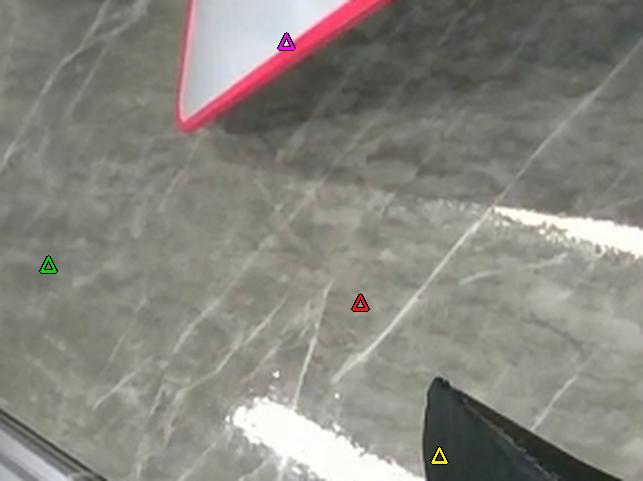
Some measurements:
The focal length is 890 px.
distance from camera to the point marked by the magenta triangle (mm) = 325
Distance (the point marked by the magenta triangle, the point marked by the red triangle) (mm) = 145
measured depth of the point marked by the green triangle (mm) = 530
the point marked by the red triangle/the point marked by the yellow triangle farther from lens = point marked by the red triangle
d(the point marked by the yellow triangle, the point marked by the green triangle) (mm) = 434
